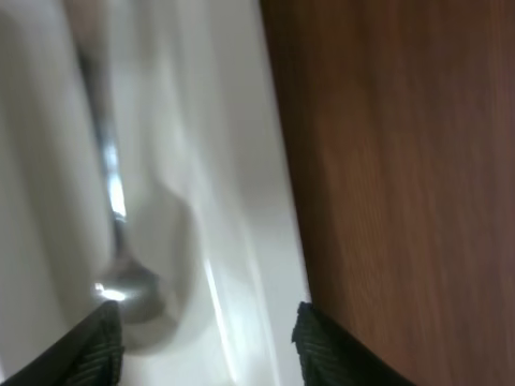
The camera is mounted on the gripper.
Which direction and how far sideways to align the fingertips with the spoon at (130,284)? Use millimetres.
38 mm left
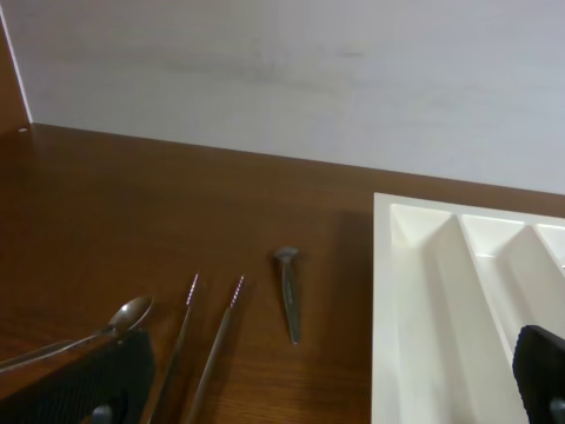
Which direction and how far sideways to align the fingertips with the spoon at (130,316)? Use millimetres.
165 mm left
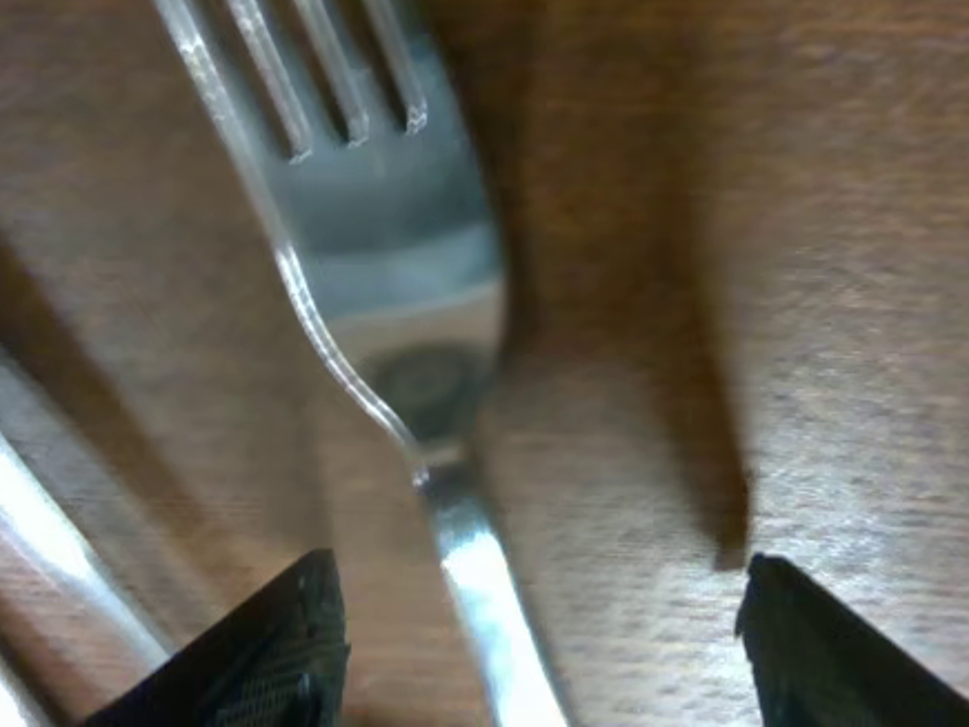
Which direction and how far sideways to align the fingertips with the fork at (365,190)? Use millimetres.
21 mm left
